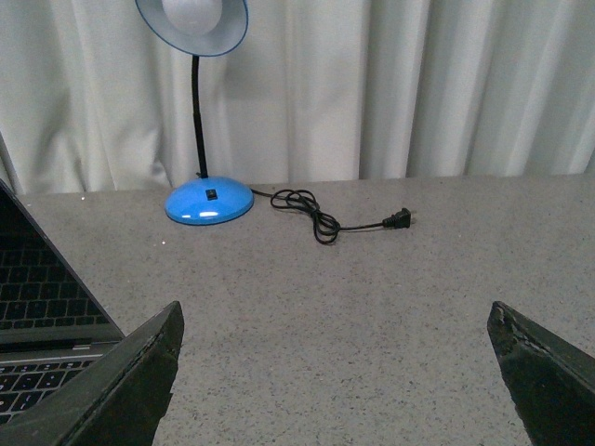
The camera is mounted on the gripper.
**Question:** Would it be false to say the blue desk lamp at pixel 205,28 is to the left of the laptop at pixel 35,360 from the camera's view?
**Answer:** Yes

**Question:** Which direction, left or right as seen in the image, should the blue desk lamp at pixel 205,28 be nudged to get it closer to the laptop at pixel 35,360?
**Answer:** Left

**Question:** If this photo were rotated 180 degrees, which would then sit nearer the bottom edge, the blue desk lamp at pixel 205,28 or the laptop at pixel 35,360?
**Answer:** The blue desk lamp

